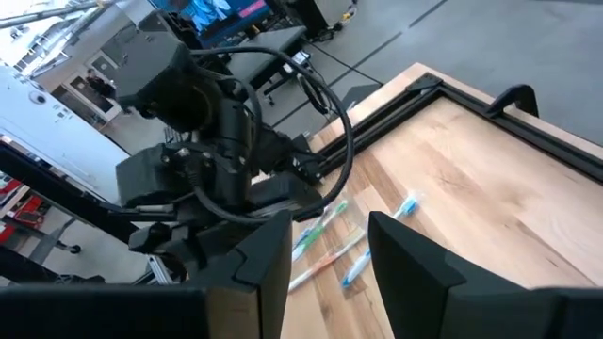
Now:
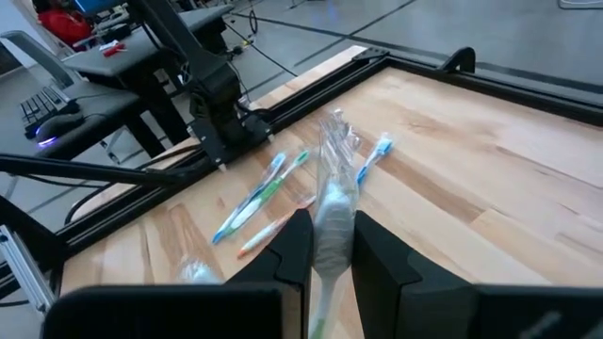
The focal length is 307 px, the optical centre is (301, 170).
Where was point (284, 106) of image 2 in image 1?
[337, 146]
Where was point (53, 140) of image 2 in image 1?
hidden
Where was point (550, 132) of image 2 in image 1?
[584, 210]
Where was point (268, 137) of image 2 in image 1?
[319, 180]
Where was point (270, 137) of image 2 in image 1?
[321, 179]
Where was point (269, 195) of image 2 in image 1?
[312, 241]
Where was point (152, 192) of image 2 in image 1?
hidden
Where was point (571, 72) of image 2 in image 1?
out of view
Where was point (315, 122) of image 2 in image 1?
[360, 166]
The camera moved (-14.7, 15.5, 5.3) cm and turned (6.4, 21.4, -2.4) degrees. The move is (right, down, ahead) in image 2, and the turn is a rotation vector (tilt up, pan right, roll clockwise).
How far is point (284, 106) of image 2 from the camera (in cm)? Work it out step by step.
In image 1: (337, 146)
Lens distortion: small
With the camera's turn undone = (337, 146) rotated by (-6.4, -21.4, 2.4) degrees = (221, 180)
Parallax in y = 180 − 106 = 74 px
Pixels from centre = 180 − 170 = 10 px
Depth = (focal length × move down − pixels from centre × move ahead) / parallax = (307 × 15.5 − 10 × 5.3) / 74 = (4758.5 − 53) / 74 = 4705.5 / 74 = 63.6 cm
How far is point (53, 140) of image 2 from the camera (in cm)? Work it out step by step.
In image 1: hidden, so can't triangulate
Depth by eye ≈ 76.5 cm
